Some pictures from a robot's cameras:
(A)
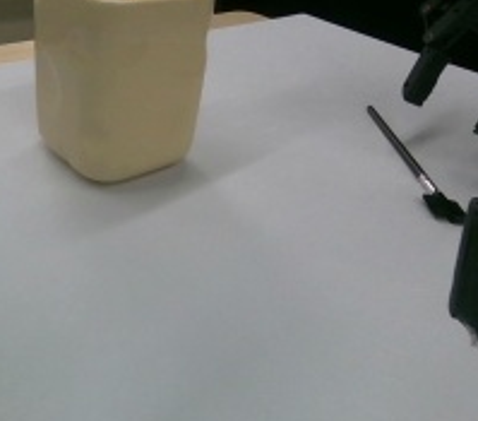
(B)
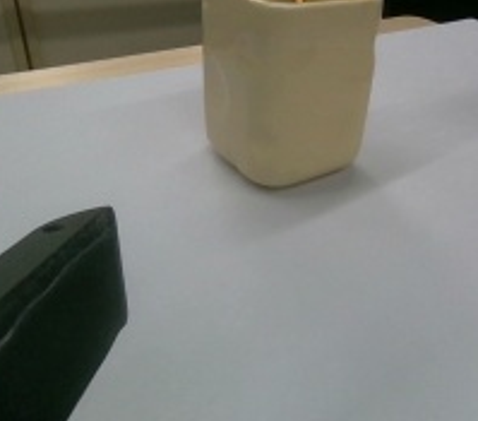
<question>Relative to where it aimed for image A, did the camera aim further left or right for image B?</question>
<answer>left</answer>
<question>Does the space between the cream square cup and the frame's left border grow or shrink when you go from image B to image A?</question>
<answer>shrink</answer>
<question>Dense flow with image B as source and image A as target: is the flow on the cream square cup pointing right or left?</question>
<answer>left</answer>
